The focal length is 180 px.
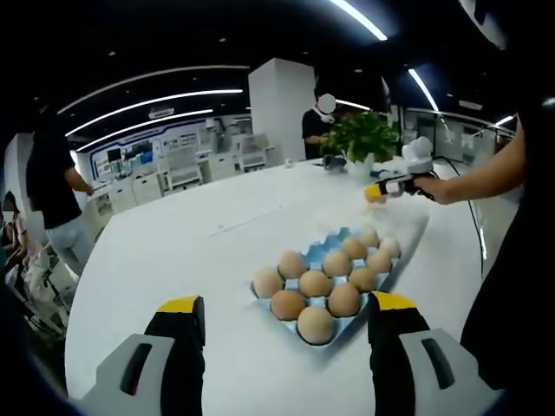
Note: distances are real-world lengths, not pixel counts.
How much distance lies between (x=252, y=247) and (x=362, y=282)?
24.6 cm

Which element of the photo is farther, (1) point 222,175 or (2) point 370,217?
(1) point 222,175

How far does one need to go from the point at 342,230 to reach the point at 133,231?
2.181 ft

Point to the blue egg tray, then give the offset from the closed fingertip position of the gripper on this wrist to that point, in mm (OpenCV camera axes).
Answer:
[336, 240], offset (108, 7, 222)

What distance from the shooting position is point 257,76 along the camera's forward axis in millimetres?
3072

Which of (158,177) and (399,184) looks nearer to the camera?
(399,184)

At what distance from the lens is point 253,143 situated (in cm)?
278.3

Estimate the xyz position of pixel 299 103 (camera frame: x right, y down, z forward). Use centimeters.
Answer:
(32.2, -205.8, 309.9)

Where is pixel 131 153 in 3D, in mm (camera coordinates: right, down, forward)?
(-4239, -1598, 3669)

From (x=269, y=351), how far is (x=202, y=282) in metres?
0.18

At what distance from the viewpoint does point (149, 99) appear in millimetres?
3031

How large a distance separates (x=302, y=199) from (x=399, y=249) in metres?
0.40

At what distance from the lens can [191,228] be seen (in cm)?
49.1

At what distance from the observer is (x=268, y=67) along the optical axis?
8.990ft

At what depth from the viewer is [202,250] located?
386 mm

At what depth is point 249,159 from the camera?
2801 mm

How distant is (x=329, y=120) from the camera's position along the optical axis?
4.963 ft

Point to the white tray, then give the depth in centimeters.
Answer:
(418, 227), 38.6 centimeters

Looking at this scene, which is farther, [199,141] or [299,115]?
[199,141]
